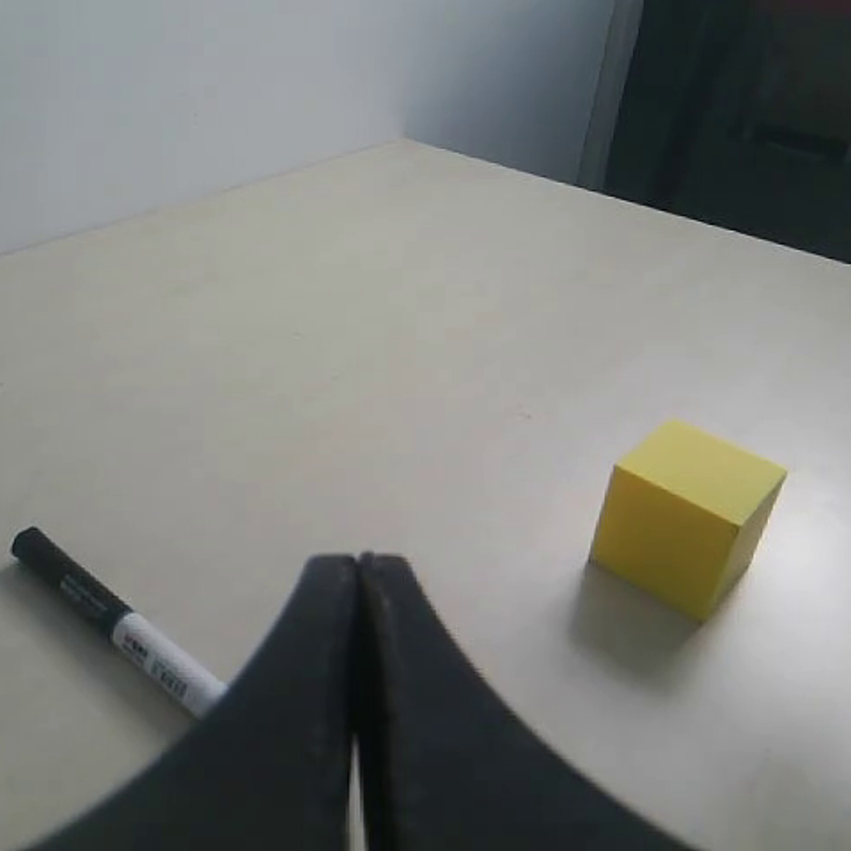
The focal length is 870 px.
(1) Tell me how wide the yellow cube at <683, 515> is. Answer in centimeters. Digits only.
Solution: 7.2
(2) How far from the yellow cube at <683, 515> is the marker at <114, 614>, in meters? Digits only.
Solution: 0.249
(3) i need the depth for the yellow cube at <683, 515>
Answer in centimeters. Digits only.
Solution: 38.5
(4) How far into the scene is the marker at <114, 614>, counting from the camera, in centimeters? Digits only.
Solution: 37.0
